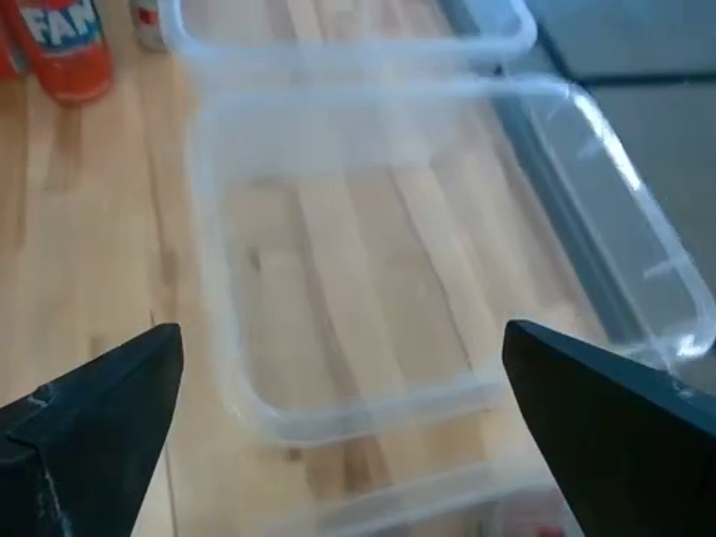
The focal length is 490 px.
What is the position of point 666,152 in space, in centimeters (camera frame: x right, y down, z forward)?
(81.6, -30.9, 138.9)

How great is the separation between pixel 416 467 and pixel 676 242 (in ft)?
0.691

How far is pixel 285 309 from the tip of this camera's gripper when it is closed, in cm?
26.9

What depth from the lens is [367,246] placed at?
0.415 meters

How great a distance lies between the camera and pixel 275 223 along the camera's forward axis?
15.94 inches

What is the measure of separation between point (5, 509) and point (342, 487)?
11.89 inches

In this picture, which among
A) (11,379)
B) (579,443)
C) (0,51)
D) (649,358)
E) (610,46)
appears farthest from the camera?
(610,46)

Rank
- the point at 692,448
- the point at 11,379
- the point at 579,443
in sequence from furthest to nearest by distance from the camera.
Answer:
the point at 11,379 → the point at 579,443 → the point at 692,448

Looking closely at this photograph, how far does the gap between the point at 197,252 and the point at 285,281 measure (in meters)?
0.073

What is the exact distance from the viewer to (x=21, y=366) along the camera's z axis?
12.10 inches

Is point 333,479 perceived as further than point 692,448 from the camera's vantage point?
Yes

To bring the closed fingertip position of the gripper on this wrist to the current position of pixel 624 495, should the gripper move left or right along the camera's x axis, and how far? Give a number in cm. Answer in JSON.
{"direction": "right", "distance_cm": 4.2}

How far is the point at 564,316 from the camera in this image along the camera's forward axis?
0.426m

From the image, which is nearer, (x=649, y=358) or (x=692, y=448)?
(x=692, y=448)

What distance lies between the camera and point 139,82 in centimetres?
44.0

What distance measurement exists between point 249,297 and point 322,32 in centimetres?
32.4

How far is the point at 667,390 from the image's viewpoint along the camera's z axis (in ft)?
0.254

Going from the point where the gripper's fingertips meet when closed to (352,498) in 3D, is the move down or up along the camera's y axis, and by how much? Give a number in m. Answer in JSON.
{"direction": "down", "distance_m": 0.134}

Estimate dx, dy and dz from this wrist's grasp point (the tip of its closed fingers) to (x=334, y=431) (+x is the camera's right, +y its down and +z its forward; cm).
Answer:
(-0.8, 4.7, 8.6)

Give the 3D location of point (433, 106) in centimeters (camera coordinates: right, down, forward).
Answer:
(4.5, -9.9, 30.4)

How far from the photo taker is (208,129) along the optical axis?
249 millimetres

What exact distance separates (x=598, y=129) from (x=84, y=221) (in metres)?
0.370

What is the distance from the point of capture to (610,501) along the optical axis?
0.268 ft

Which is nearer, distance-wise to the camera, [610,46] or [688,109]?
[610,46]

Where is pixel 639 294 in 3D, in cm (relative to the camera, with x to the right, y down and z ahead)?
(16.0, 1.5, 29.8)

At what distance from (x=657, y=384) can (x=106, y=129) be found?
0.447 m

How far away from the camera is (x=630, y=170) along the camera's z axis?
0.305 m
